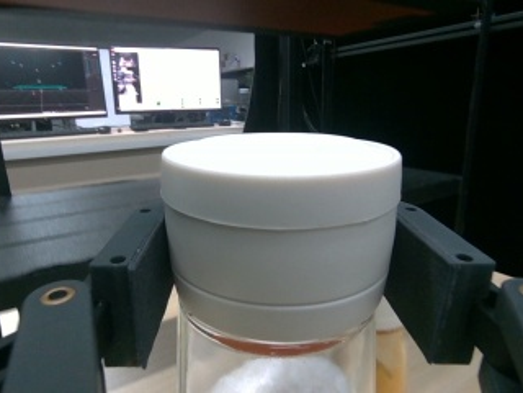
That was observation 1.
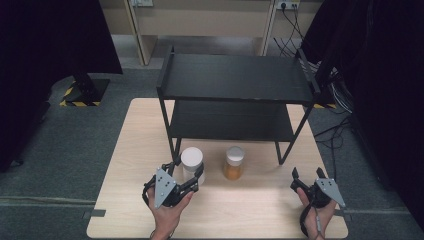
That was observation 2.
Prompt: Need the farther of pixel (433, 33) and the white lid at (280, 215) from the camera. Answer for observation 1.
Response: pixel (433, 33)

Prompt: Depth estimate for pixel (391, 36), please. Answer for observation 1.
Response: 114.9 centimeters

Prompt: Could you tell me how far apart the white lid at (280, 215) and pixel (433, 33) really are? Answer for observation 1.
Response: 118.0 centimeters

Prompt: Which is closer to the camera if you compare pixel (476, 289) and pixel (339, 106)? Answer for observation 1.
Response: pixel (476, 289)

